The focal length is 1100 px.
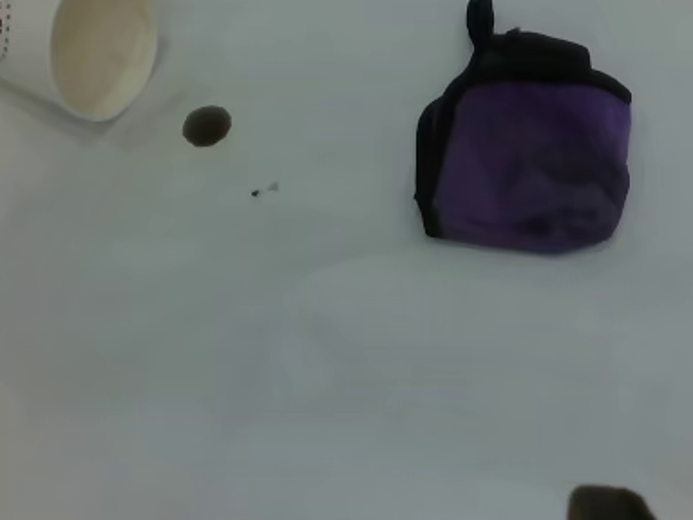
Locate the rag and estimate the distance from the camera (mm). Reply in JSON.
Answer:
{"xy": [527, 160], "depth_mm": 567}

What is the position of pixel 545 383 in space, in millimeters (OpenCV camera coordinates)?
(95, 59, 523)

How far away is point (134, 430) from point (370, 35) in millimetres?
278

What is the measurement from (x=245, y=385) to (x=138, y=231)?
11.5 centimetres

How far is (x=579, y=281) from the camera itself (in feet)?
1.81

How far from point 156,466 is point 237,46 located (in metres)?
0.27

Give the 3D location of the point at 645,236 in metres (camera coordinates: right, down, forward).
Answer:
(0.153, -0.012, 0.563)

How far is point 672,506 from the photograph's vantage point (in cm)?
48.5

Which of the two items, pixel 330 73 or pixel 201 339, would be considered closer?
pixel 201 339

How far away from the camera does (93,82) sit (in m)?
0.65

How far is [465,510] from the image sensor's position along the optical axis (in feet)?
1.62

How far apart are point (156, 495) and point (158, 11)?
0.32 metres

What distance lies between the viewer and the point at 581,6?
2.155 ft

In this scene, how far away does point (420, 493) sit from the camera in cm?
49.9

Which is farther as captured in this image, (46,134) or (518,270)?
(46,134)

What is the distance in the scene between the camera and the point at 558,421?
51.2 cm

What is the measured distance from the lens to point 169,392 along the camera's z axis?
1.770ft

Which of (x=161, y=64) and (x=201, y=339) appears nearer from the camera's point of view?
(x=201, y=339)
